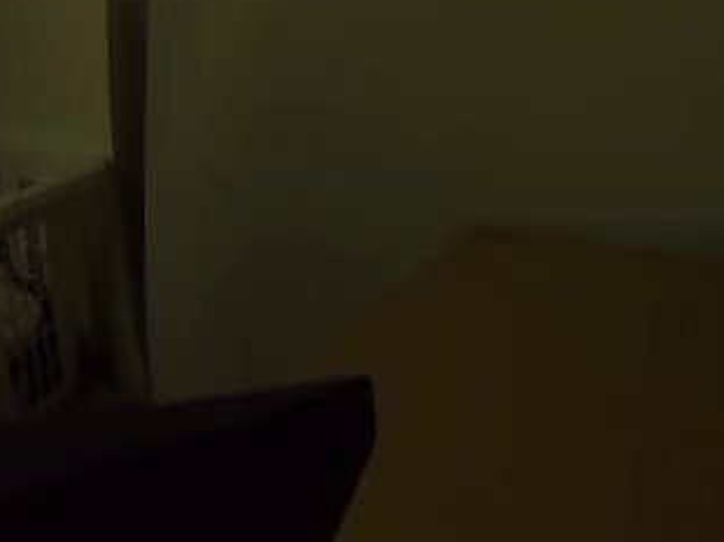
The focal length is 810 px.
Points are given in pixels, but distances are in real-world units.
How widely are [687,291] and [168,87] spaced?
1.736 ft

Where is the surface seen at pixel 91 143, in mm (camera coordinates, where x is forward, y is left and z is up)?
(870, 312, 133)

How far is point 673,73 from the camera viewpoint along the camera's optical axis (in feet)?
1.731

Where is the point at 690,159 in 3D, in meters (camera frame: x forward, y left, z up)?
(0.544, -0.235, 0.081)

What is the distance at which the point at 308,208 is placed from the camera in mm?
726

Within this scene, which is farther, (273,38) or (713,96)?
(273,38)

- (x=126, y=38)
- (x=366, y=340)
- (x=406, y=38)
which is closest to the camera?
(x=366, y=340)

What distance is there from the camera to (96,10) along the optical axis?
0.804 metres

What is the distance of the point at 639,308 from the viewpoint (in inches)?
17.63

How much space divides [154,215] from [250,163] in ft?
0.499

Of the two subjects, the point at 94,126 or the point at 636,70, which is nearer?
the point at 636,70

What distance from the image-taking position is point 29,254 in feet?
2.559

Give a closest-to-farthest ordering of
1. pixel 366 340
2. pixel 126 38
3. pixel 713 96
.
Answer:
pixel 366 340 → pixel 713 96 → pixel 126 38

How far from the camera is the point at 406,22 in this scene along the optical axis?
24.28 inches

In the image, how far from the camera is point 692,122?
1.751 feet

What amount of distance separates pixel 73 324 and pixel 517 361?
0.623 m

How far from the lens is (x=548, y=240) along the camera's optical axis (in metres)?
0.563

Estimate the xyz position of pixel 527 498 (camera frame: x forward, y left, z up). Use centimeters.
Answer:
(30.5, -6.1, -9.1)

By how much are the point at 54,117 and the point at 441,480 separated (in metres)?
0.743

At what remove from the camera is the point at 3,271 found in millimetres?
753

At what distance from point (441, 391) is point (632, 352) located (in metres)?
0.103

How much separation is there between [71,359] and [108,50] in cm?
33.4

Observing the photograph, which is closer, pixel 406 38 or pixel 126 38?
pixel 406 38
